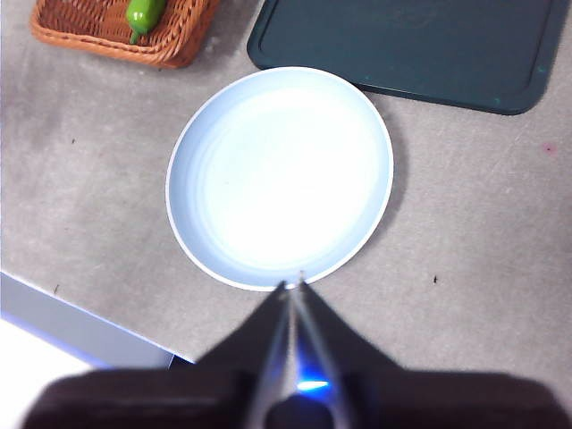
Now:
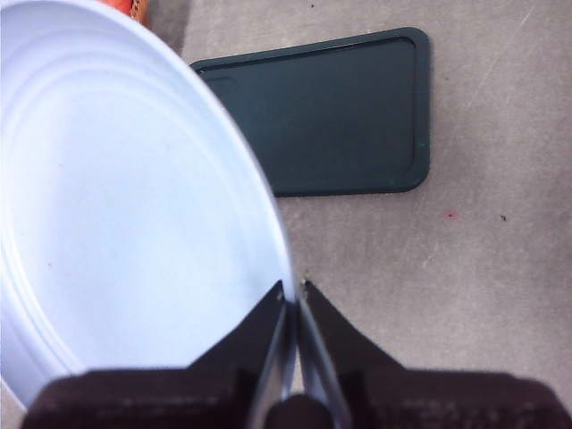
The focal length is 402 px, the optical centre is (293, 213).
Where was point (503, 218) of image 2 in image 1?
out of view
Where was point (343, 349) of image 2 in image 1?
on the gripper
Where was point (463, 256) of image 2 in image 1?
[551, 190]
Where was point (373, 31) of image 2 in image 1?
out of view
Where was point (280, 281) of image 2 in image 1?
on the gripper
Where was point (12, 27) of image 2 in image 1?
out of view
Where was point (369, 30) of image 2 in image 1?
out of view
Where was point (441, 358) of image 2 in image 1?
[500, 279]
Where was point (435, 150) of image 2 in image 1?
[552, 81]
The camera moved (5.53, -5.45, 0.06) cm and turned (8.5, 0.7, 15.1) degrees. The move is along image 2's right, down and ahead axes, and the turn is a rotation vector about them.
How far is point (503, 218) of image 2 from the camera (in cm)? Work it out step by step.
Same point in image 1: out of view, so can't triangulate
Depth by eye ≈ 31.2 cm
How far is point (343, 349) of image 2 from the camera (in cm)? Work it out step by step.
Same point in image 1: it moves with the camera, so can't triangulate
Depth by eye ≈ 8.7 cm
